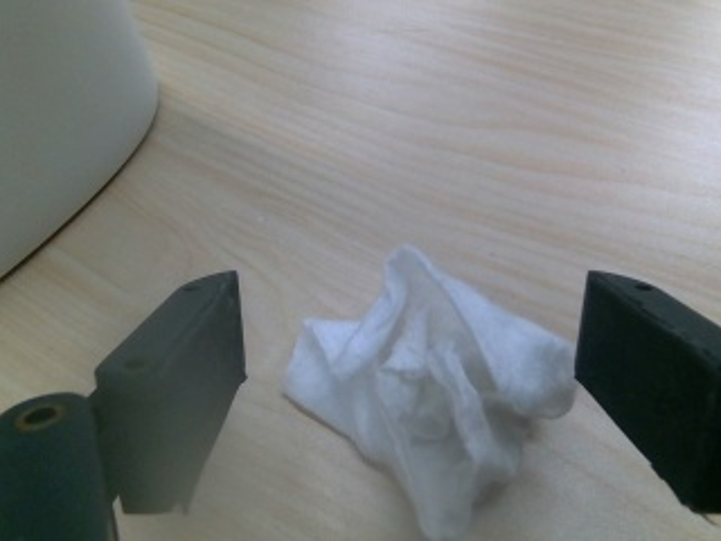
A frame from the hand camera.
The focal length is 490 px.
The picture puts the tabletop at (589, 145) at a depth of 19.4 centimetres.
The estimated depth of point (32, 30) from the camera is 15.1 centimetres.
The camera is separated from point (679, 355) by 7.2 centimetres.
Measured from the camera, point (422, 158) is 19.7 centimetres away.
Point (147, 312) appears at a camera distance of 16.8 centimetres.
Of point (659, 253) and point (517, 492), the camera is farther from point (659, 253).
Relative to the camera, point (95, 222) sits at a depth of 19.1 centimetres.
